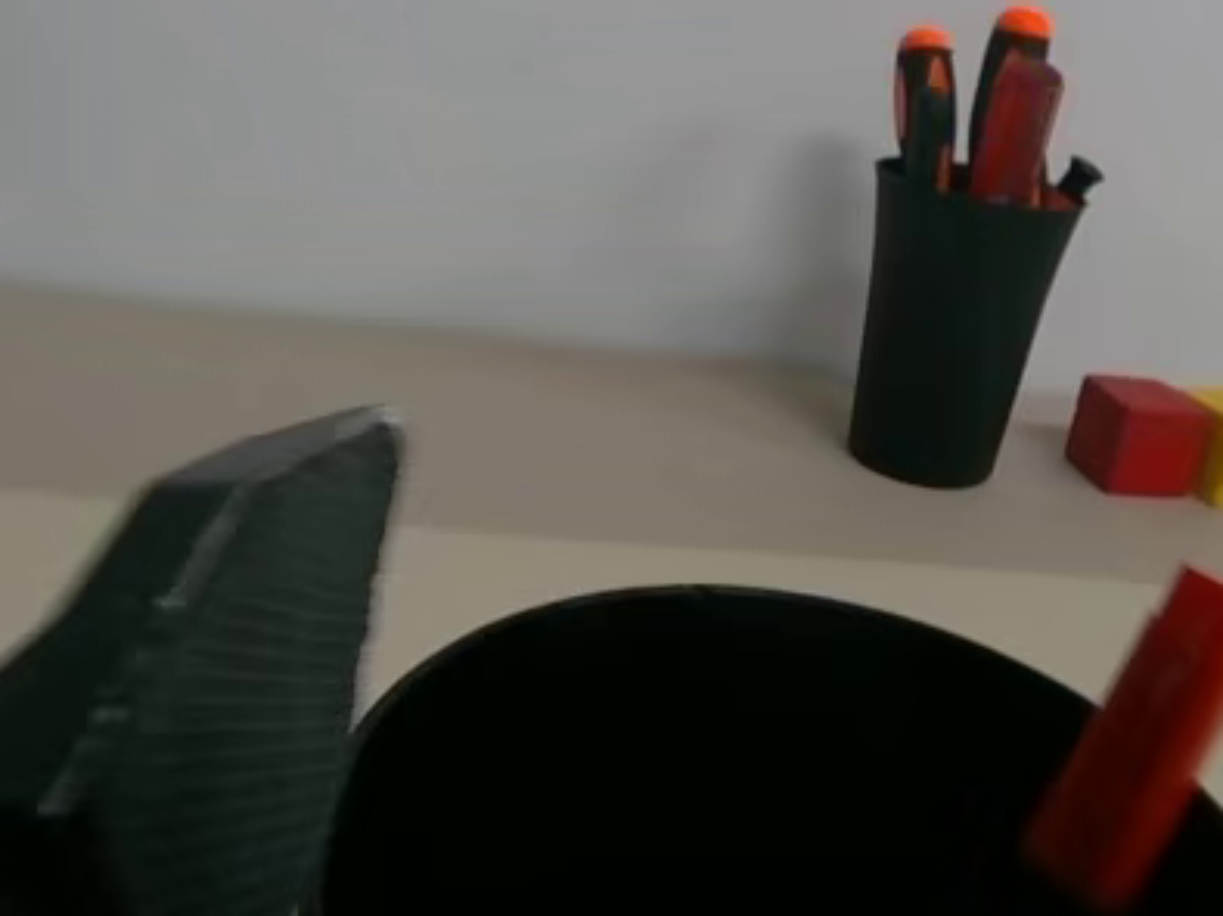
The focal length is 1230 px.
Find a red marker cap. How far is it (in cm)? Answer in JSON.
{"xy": [1143, 737], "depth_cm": 12.9}
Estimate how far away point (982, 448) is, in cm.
49.5
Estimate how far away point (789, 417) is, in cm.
53.7
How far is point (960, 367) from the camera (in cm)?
47.2
